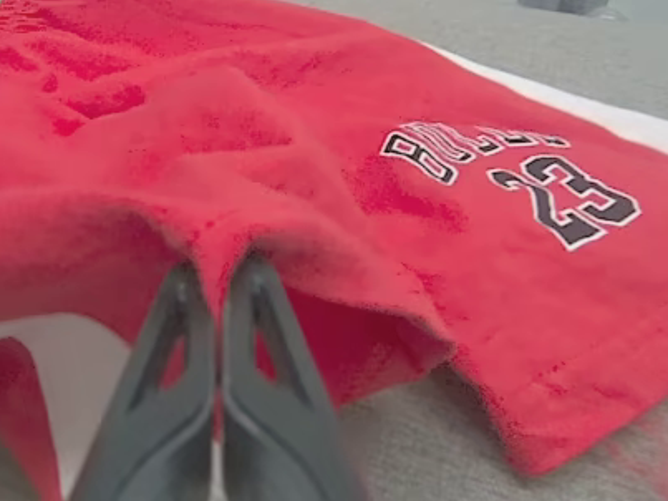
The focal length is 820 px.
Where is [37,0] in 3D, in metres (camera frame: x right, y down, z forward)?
(-0.110, -0.092, 0.285)

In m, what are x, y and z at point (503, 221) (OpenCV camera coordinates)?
(0.041, -0.008, 0.212)

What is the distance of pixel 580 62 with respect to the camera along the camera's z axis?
349 millimetres

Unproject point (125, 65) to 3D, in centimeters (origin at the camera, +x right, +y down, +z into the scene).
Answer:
(-7.1, -6.2, 26.8)

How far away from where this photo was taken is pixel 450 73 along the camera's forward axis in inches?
10.93

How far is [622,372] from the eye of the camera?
0.198 metres

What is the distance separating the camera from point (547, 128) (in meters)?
0.256

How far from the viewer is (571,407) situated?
7.44 inches

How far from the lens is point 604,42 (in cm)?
37.0

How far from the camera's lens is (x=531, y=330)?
0.642ft

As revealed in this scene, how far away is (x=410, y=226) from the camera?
0.681ft

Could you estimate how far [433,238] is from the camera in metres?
0.205
